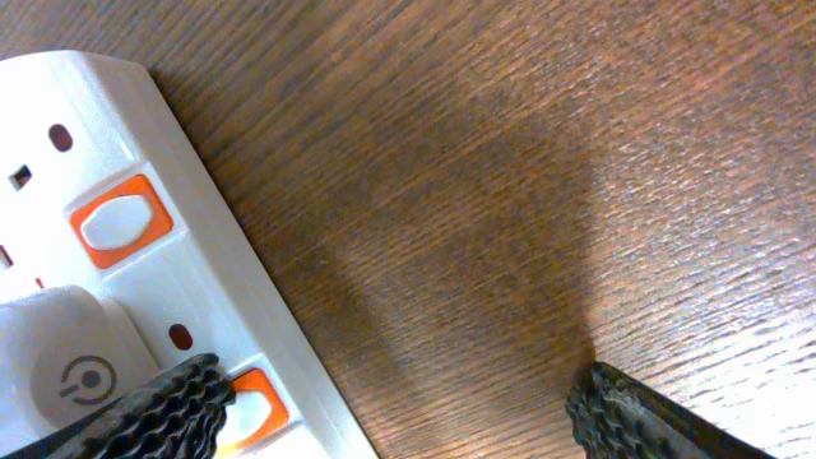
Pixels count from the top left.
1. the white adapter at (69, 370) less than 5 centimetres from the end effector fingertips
No
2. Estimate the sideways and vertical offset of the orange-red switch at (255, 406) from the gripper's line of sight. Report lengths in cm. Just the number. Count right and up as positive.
[-3.5, -0.8]
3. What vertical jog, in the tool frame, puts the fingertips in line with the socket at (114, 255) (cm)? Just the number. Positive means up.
2.6
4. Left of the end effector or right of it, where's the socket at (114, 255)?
left
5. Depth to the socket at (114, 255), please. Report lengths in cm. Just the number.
9.6
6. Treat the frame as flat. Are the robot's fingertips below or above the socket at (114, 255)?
Below
